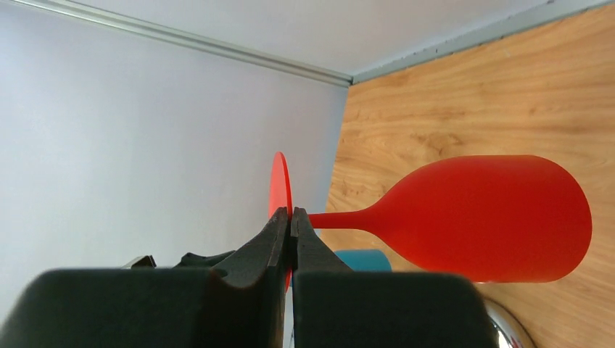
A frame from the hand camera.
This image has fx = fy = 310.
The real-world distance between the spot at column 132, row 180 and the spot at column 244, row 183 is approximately twenty-nine centimetres.
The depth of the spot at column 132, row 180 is eighty centimetres.
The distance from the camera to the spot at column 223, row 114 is eighty-four centimetres.
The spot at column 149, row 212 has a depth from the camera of eighty-two centimetres.
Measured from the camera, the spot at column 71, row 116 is seventy-four centimetres away.
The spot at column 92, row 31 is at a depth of seventy-three centimetres.
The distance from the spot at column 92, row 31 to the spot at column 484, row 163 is eighty-eight centimetres.
